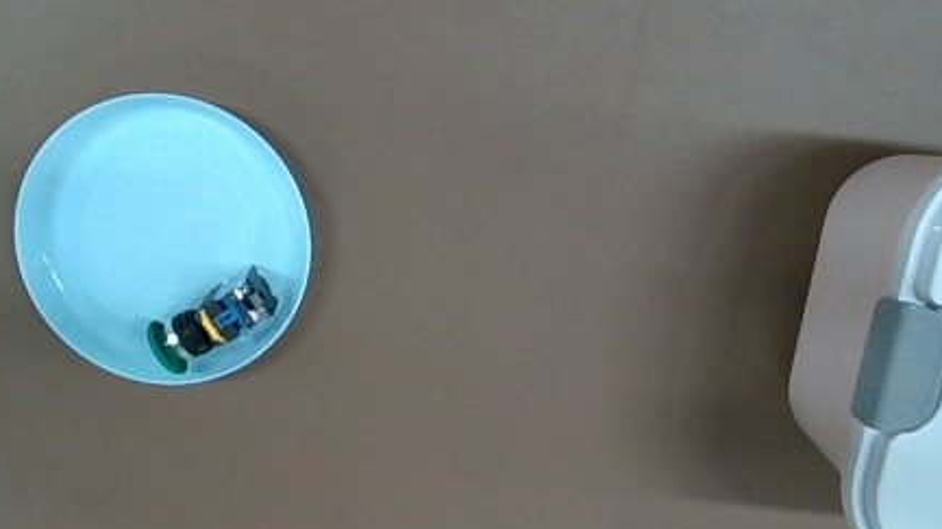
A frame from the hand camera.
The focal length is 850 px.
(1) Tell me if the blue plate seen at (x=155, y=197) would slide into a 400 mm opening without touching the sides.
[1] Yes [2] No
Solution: 1
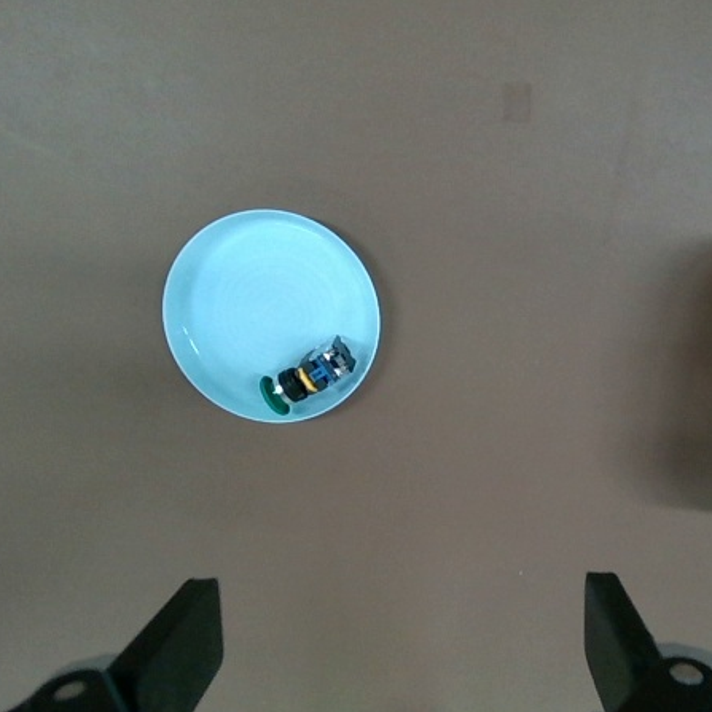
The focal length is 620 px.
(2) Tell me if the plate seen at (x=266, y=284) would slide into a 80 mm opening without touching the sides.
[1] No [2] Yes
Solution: 1
